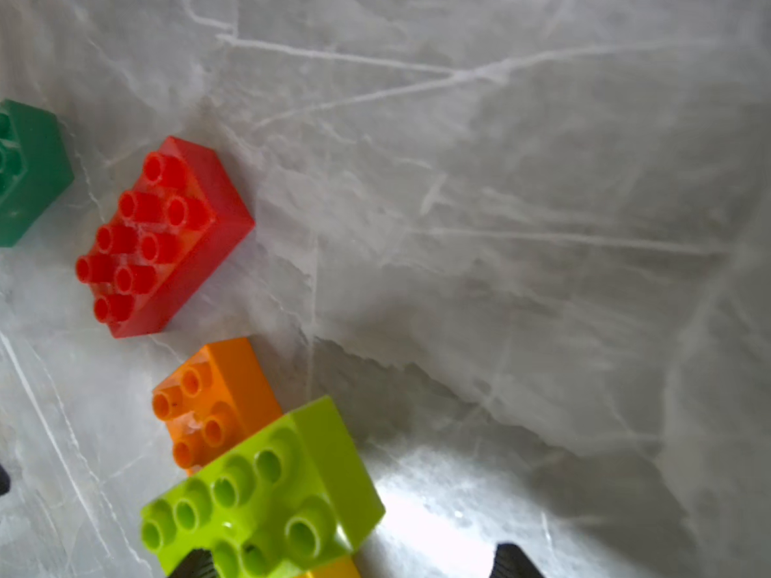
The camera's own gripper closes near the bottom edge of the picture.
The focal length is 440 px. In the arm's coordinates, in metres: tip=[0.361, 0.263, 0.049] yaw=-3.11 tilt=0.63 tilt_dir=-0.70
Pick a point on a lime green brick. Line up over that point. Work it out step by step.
Lime green brick: pixel (282, 506)
Going straight down, the gripper lands at: (359, 557)
Gap right in the picture ≈ -0.018 m
Gap up in the picture ≈ 0.011 m
Picture right, in the arm's axes = (cos(yaw), sin(yaw)) = (cos(-3.11), sin(-3.11)) = (-1.000, -0.032)
Picture up, in the arm's axes = (-sin(yaw), cos(yaw)) = (0.032, -1.000)
Move = gap right * picture right + gap up * picture up = -0.018 * (-1.000, -0.032) + 0.011 * (0.032, -1.000) = (0.018, -0.010) m
Goal = tip + move = (0.361, 0.263) + (0.018, -0.010) = (0.379, 0.253) m
Distance to move = sqrt(0.018^2 + (-0.010)^2) = 0.021 m
Lined up before the move (within 0.02 m)? 0.021 >= 0.02, so no
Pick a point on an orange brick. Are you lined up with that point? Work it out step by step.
Orange brick: pixel (216, 403)
Going straight down, the gripper lands at: (359, 557)
Gap right in the picture ≈ -0.055 m
Gap up in the picture ≈ 0.026 m
Picture right, in the arm's axes = (cos(yaw), sin(yaw)) = (cos(-3.11), sin(-3.11)) = (-1.000, -0.032)
Picture up, in the arm's axes = (-sin(yaw), cos(yaw)) = (0.032, -1.000)
Move = gap right * picture right + gap up * picture up = -0.055 * (-1.000, -0.032) + 0.026 * (0.032, -1.000) = (0.056, -0.024) m
Goal = tip + move = (0.361, 0.263) + (0.056, -0.024) = (0.417, 0.239) m
Distance to move = sqrt(0.056^2 + (-0.024)^2) = 0.061 m
Lined up (within 0.02 m)? 0.061 >= 0.02, so no
